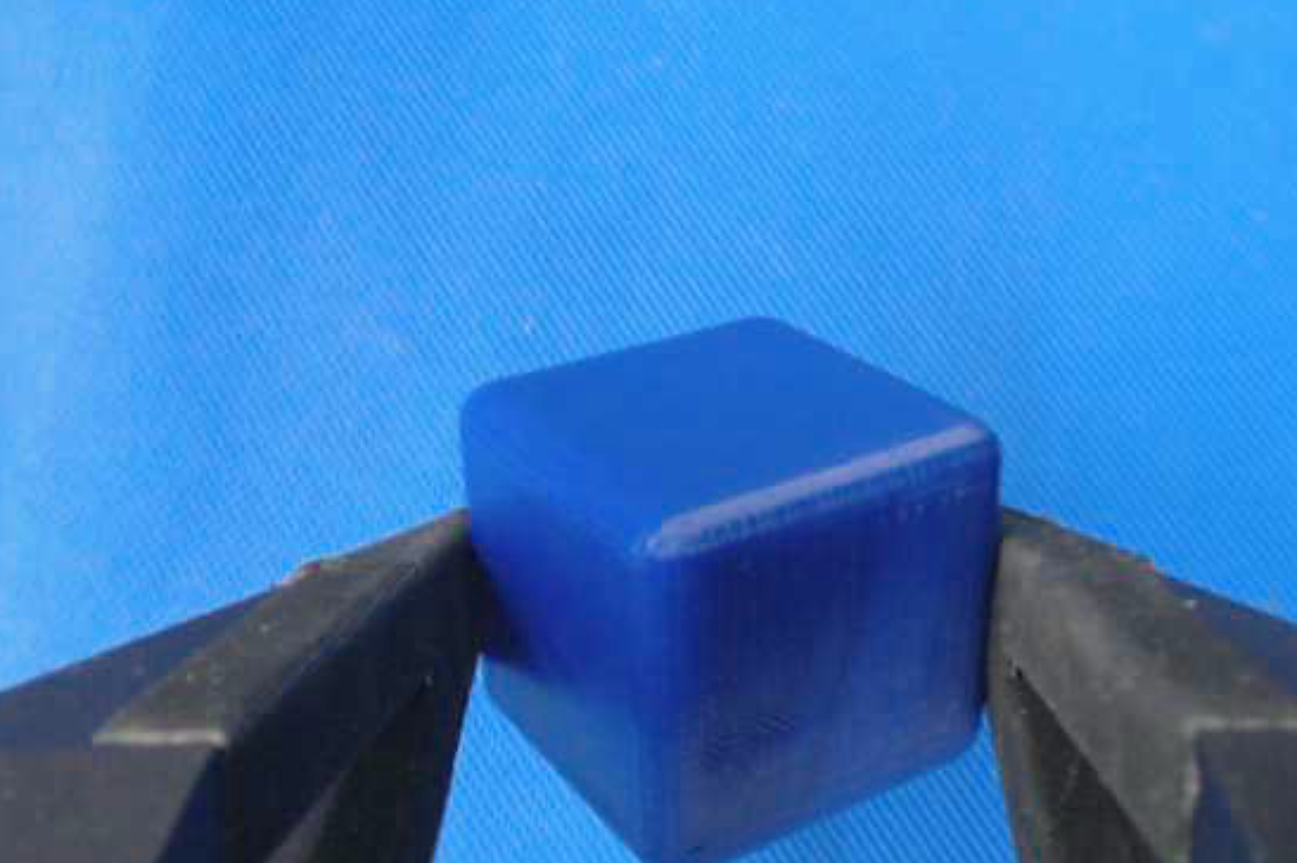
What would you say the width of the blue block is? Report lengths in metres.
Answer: My estimate is 0.050 metres.
